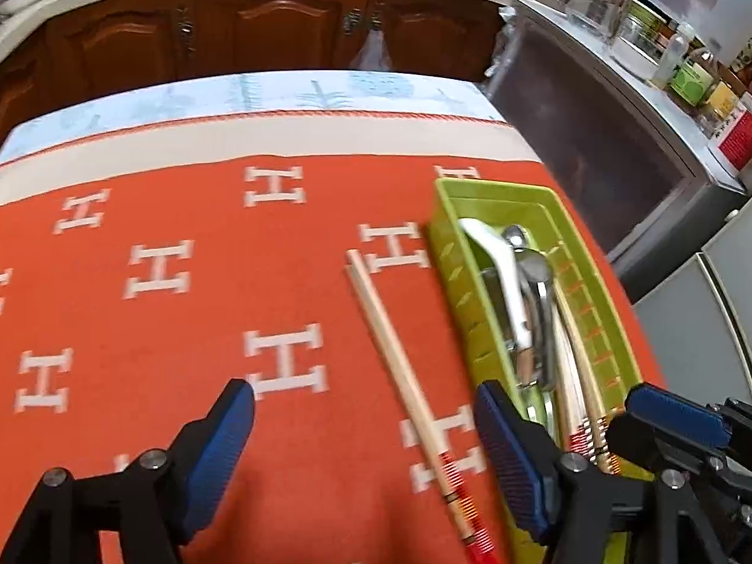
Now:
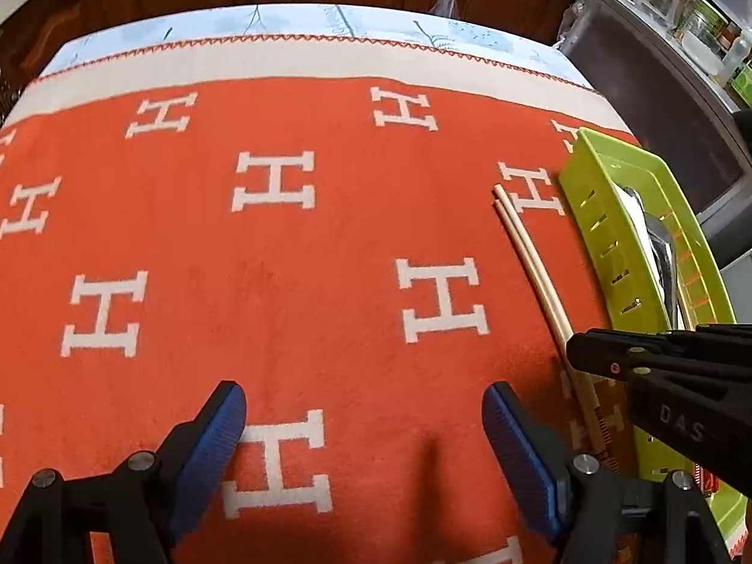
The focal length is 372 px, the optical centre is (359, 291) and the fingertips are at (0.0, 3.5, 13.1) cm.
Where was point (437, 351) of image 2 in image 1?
[276, 407]
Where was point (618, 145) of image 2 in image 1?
[488, 187]
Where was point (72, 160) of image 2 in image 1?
[18, 252]
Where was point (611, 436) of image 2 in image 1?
[464, 478]
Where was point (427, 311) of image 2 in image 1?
[269, 374]
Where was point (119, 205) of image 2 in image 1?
[51, 294]
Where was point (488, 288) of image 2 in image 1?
[331, 349]
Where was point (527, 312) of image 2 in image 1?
[368, 368]
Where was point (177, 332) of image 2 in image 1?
[91, 394]
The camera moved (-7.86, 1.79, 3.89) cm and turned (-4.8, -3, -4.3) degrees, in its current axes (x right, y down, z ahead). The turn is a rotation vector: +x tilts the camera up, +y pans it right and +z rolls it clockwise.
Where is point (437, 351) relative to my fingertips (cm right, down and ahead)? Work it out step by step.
Same point in image 1: (276, 407)
Lens distortion: small
Without the rotation = (276, 407) rotated by (4.8, 3, 4.3) degrees = (291, 367)
Parallax in x = 291 - 437 = -146 px
Pixels from centre = 291 - 359 = -68 px
Depth = (focal length * move right - pixels from centre * move ahead) / parallax = (372 * (-7.86) - (-68) * 3.89) / (-146) = (-2923.92 - (-264.52)) / (-146) = -2659.4 / (-146) = 18.2 cm
Right of the camera = (x - centre x) * depth / focal length = (437 - 359) * 18.2 / 372 = 3.8 cm
Down from the camera = (y - centre y) * depth / focal length = (351 - 291) * 18.2 / 372 = 2.9 cm
From the fingertips = (right, down, depth) - fingertips = (3.8, 2.9, 18.2) - (0.0, 3.5, 13.1) = (3.8, -0.6, 5.1) cm
Between the fingers? no
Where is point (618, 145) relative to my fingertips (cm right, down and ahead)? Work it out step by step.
Same point in image 1: (488, 187)
Lens distortion: too large to triangulate
Depth: about 22.4 cm
Right of the camera: about 20.4 cm
Down from the camera: about -11.5 cm
From the fingertips = (right, down, depth) - fingertips = (20.4, -11.5, 22.4) - (0.0, 3.5, 13.1) = (20.4, -15.0, 9.3) cm
Between the fingers? no
